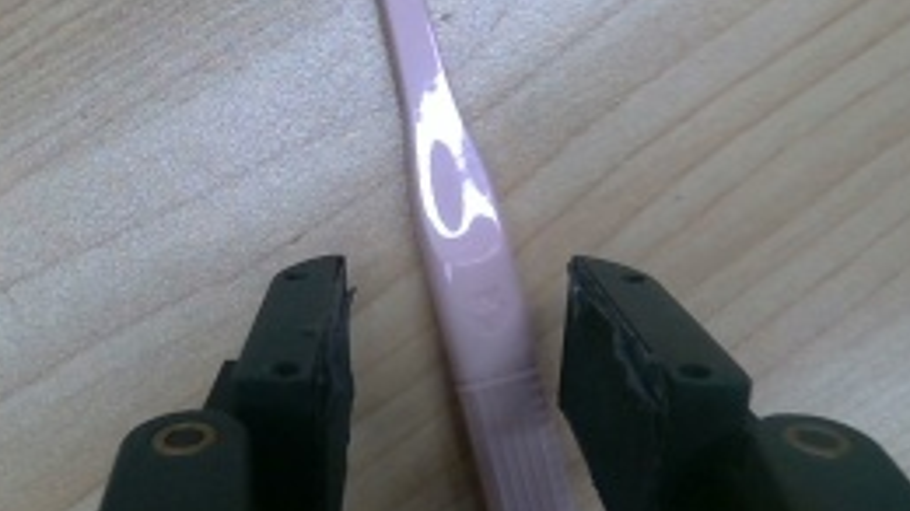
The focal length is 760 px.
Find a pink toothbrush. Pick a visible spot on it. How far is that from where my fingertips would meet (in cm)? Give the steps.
Where the fingertips would meet: at (477, 346), depth ≈ 11.2 cm
Pink toothbrush: at (474, 288), depth ≈ 11.3 cm
Ahead = object depth - fingertip depth = 11.3 - 11.2 = 0.1 cm
Right of the fingertips ≈ 0.0 cm
Down from the fingertips ≈ -0.8 cm
Straight-line distance = √(ahead² + right² + down²) = √(0.1² + 0.0² + (-0.8)²) = 0.8 cm
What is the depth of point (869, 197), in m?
0.119
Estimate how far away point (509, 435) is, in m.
0.115
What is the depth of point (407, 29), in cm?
11.0
